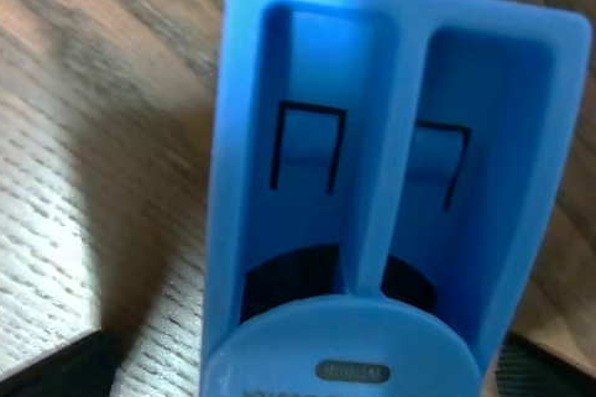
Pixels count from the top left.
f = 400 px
To point right at the blue dispenser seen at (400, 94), I need to shift 1.5 centimeters right and 6.2 centimeters up.
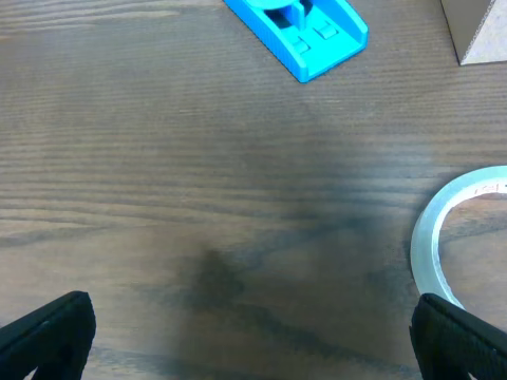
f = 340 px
To point right at the blue plastic block, I need to shift 4.3 centimeters right and 6.7 centimeters up.
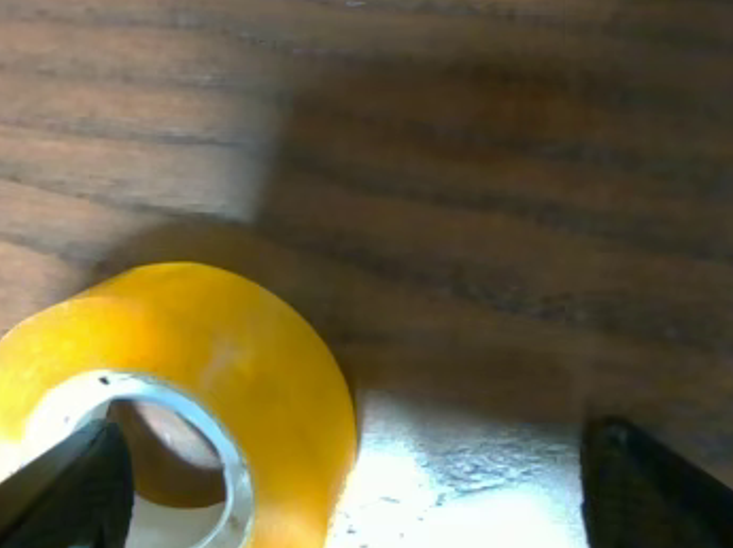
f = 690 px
To point right at the tape roll seen at (179, 340), I need to shift 2.3 centimeters left and 2.0 centimeters up.
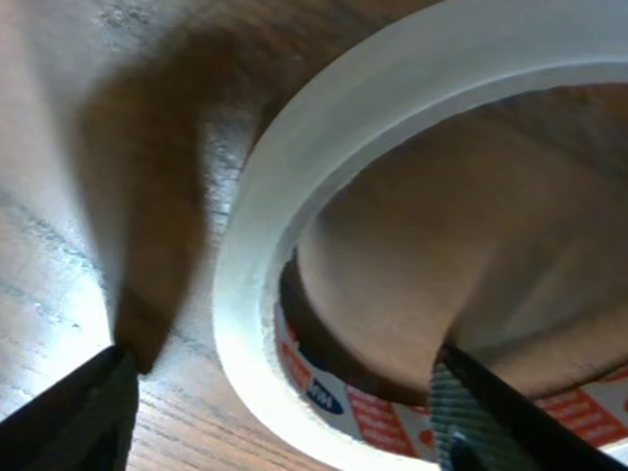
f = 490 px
To point right at the tape roll, I need to shift 2.9 centimeters right and 6.5 centimeters up.
